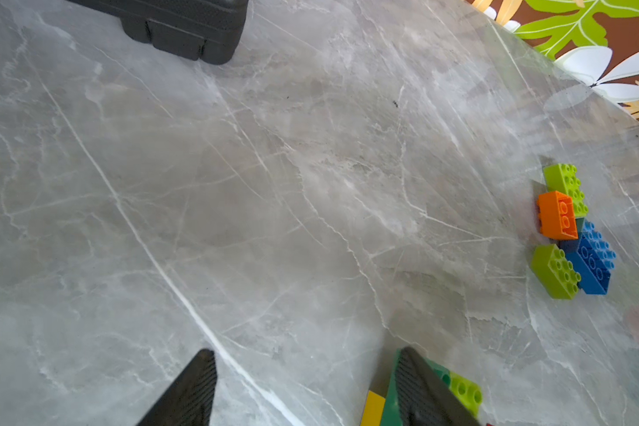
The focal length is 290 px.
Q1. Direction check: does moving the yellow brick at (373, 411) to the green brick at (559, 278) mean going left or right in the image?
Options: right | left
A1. right

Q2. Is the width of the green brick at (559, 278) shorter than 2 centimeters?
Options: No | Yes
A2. No

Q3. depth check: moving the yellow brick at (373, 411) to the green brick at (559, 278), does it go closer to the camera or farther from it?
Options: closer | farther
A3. farther

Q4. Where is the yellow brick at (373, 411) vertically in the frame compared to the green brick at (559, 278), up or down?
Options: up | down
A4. down

